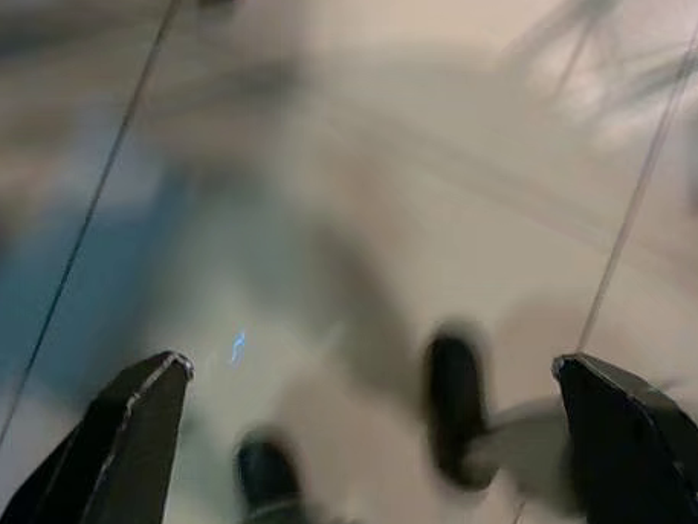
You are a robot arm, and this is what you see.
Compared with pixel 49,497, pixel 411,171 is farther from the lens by 0.610 meters.
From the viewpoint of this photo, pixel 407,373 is 0.671 meters away.
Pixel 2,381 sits 0.592 meters from the camera.
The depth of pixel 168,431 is 0.102 meters.
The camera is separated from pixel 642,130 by 0.753 meters.
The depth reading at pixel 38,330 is 0.602 meters.
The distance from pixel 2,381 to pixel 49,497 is 0.610 meters.
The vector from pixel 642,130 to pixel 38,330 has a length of 0.703 meters.
